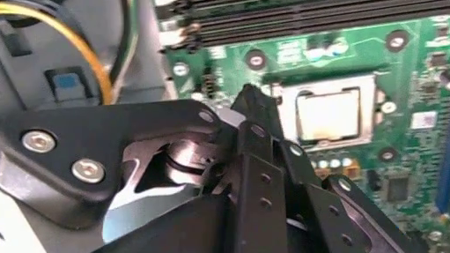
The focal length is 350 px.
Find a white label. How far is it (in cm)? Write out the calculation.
Pixel: (422, 120)
Opposite edges: (411, 120), (436, 120)
Size in the image = 436 − 411 = 25 px
Physical size ≈ 1.5 cm
Depth = focal length × physical size / size in the image = 350 × 1.5 / 25 = 21.0 cm
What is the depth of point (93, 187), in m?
0.07
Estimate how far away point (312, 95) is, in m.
0.20
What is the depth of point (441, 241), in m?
0.24
